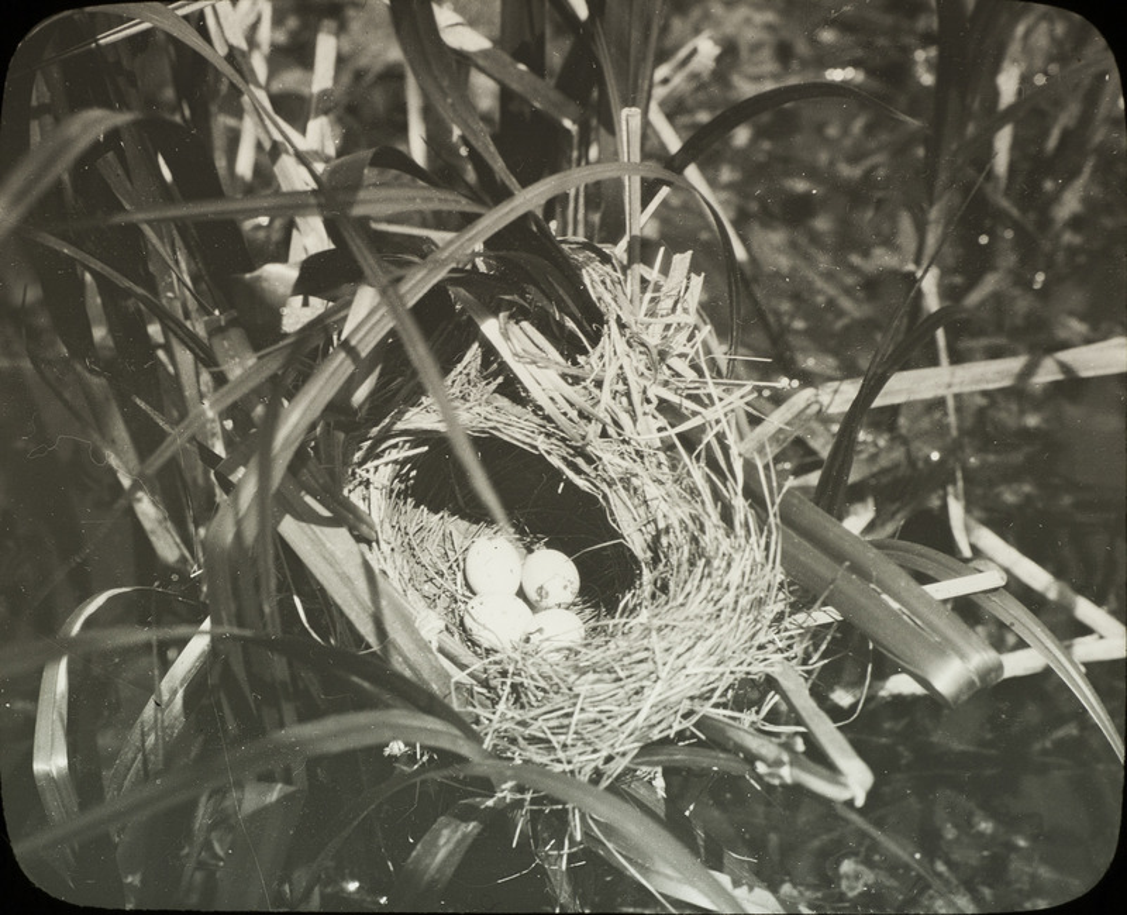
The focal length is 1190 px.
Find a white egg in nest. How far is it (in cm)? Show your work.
Location: (496, 621)
Endpoints: (462, 619), (531, 621)
Apparent span = sqrt((531 - 462)^2 + (621 - 619)^2) = 69 px
Physical span: about 2.3 cm
Depth = focal length * physical span / apparent span = 1190 * 2.3 / 69 = 39.7 cm
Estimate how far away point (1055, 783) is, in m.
0.399
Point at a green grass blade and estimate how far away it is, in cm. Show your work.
Location: (254, 764)
Endpoints: (17, 845), (452, 726)
Apparent span = sqrt((452 - 17)^2 + (845 - 726)^2) = 451 px
Physical span: about 13.8 cm
Depth = focal length * physical span / apparent span = 1190 * 13.8 / 451 = 36.4 cm
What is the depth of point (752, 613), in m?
0.351
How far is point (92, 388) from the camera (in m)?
0.398
